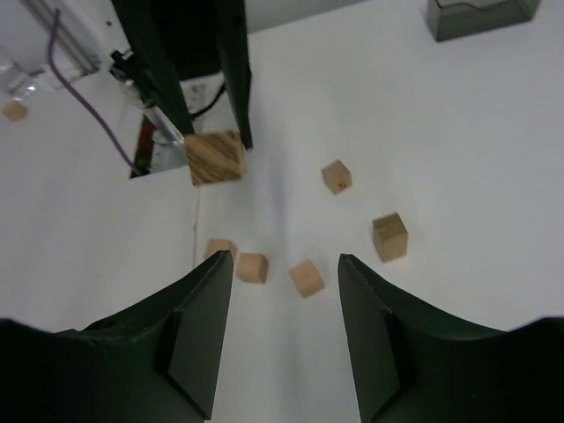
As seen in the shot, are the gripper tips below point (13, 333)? no
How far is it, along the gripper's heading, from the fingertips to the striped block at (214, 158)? approximately 3.0 inches
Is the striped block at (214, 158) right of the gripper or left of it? left
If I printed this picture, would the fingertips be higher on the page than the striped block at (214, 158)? no
